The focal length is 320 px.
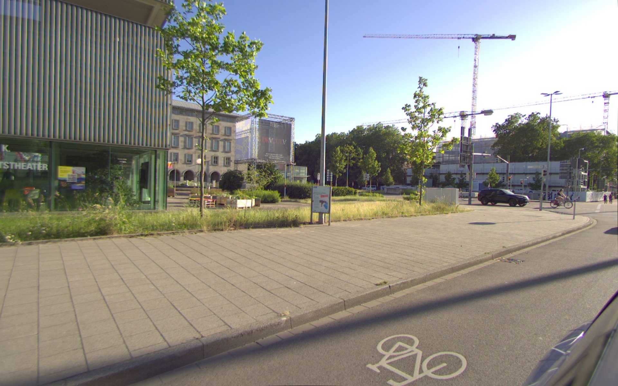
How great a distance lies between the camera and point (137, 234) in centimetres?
736

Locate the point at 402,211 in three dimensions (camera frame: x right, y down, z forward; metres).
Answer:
(4.56, 1.00, 14.89)

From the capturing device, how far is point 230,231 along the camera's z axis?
831 centimetres

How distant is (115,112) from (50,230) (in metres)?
7.21

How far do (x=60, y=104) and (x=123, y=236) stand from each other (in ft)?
25.4

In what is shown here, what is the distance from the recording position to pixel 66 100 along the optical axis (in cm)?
1174

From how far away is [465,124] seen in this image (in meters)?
33.1

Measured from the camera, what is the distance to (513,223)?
13128 mm

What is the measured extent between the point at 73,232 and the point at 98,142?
20.7 ft

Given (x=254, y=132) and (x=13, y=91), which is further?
(x=254, y=132)

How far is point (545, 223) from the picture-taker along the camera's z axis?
13.3 m

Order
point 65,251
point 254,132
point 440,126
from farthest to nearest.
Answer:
point 254,132, point 440,126, point 65,251

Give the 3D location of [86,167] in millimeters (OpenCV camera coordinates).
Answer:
(-8320, -796, 12183)

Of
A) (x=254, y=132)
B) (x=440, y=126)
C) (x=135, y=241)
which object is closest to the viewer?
(x=135, y=241)

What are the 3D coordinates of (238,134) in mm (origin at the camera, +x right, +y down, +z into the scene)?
(-7652, -6107, 37014)

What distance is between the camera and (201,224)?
8677mm

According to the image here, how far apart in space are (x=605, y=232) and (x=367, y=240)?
10.6 meters

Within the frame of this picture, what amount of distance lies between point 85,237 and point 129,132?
24.3 feet

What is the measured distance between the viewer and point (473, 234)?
9.70 metres

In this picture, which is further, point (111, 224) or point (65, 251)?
point (111, 224)

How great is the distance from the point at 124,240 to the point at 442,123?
16855 mm

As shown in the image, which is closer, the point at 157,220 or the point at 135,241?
the point at 135,241

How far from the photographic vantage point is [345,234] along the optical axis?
8782mm
